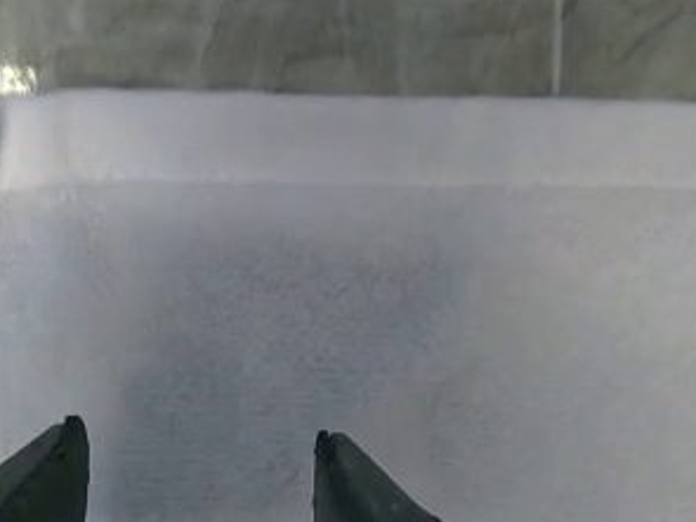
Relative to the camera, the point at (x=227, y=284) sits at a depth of 169 mm.
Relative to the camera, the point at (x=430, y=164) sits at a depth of 174 mm.
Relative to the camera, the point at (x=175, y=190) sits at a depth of 164 mm.
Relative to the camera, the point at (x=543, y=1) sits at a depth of 174 mm.
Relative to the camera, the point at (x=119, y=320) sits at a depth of 165 mm.
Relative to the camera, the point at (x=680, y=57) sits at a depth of 182 mm.
